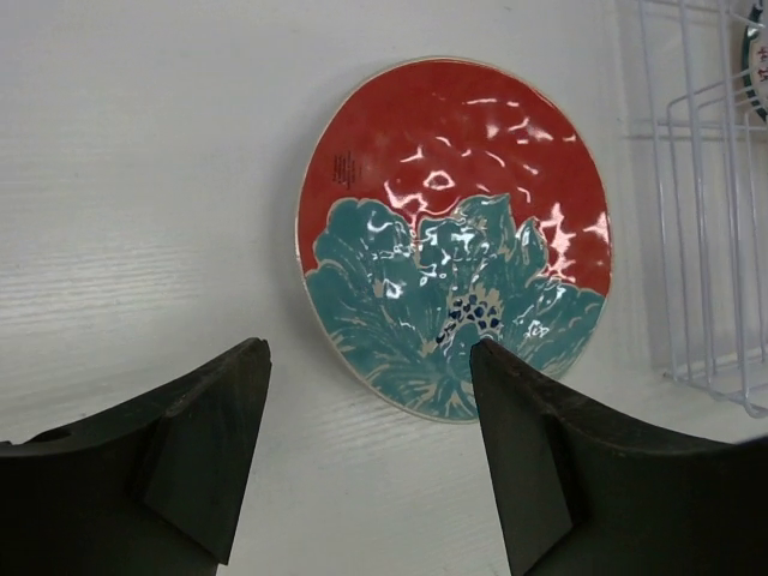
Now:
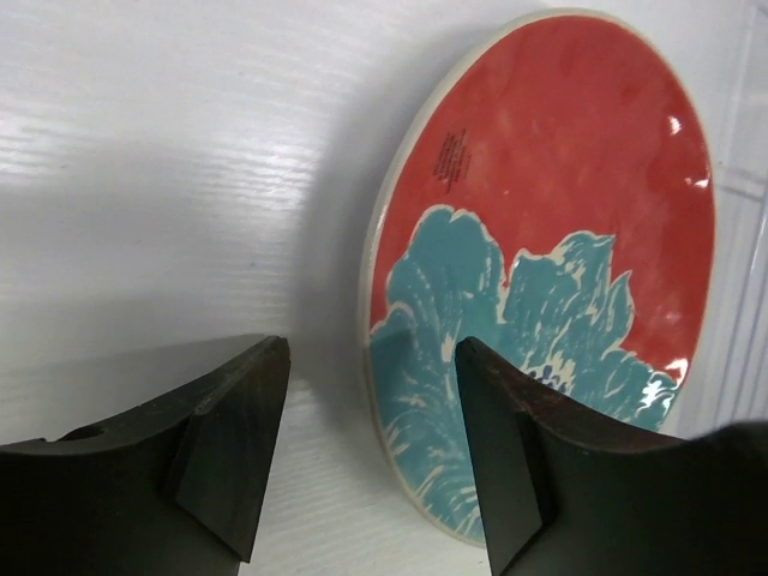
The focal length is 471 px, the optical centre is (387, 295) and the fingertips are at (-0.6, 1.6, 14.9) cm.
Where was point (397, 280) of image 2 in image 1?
[322, 246]
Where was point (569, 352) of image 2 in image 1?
[490, 283]
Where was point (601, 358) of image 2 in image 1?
[525, 285]
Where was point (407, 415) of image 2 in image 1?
[350, 329]
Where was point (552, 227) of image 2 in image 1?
[446, 196]
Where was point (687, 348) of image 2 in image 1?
[604, 264]
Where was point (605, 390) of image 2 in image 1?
[536, 310]
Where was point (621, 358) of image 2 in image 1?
[545, 283]
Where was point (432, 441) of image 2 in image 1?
[377, 348]
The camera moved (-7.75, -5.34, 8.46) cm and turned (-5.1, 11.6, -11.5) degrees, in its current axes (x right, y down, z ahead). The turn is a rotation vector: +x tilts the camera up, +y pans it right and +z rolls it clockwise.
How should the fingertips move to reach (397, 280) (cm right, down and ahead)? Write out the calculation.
In image 1: (322, 246)
Lens distortion: small
With the camera's turn undone = (322, 246) rotated by (5.1, -11.6, 11.5) degrees = (236, 177)
Disparity in x = 236 − 397 = -161 px
Pixels from centre = 236 − 387 = -151 px
Depth = (focal length × move right − pixels from centre × move ahead) ÷ disparity = (471 × (-7.75) − (-151) × 8.46) ÷ (-161) = (-3650.25 − (-1277.46)) ÷ (-161) = -2372.79 ÷ (-161) = 14.7 cm
Right of the camera = (x − centre x) × depth ÷ focal length = (397 − 387) × 14.7 ÷ 471 = 0.3 cm
Down from the camera = (y − centre y) × depth ÷ focal length = (280 − 295) × 14.7 ÷ 471 = -0.5 cm
From the fingertips = (right, down, depth) − fingertips = (0.3, -0.5, 14.7) − (-0.6, 1.6, 14.9) = (0.9, -2.1, -0.2) cm
Would the fingertips close on that exact spot? maybe
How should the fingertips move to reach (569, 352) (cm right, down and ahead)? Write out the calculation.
In image 1: (490, 283)
Lens distortion: small
With the camera's turn undone = (490, 283) rotated by (5.1, -11.6, 11.5) degrees = (398, 253)
Disparity in x = 398 − 569 = -171 px
Pixels from centre = 398 − 387 = 11 px
Depth = (focal length × move right − pixels from centre × move ahead) ÷ disparity = (471 × (-7.75) − 11 × 8.46) ÷ (-171) = (-3650.25 − 93.06) ÷ (-171) = -3743.31 ÷ (-171) = 21.9 cm
Right of the camera = (x − centre x) × depth ÷ focal length = (569 − 387) × 21.9 ÷ 471 = 8.5 cm
Down from the camera = (y − centre y) × depth ÷ focal length = (352 − 295) × 21.9 ÷ 471 = 2.7 cm
From the fingertips = (right, down, depth) − fingertips = (8.5, 2.7, 21.9) − (-0.6, 1.6, 14.9) = (9.1, 1.1, 7.0) cm
Would the fingertips close on that exact spot? no
